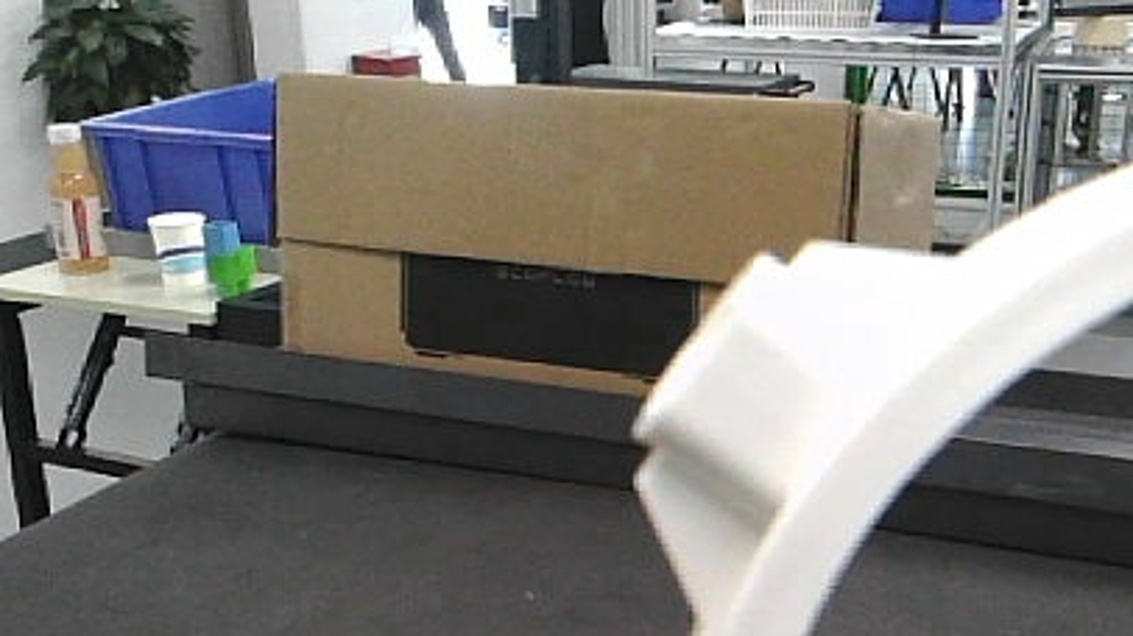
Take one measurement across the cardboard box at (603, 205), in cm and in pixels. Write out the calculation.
True span: about 21.8 cm
Edge pixels: (593, 387), (610, 89)
Span in the image = sqrt((610 - 593)^2 + (387 - 89)^2) = 298 px
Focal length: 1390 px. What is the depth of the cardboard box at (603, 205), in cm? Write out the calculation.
Depth = focal length * true span / span in the image = 1390 * 21.8 / 298 = 101.7 cm
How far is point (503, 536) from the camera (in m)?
0.957
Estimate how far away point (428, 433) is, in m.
1.076
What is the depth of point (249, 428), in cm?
113.2
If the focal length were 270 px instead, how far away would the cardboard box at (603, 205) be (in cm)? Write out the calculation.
Depth = focal length * true span / span in the image = 270 * 21.8 / 298 = 19.8 cm
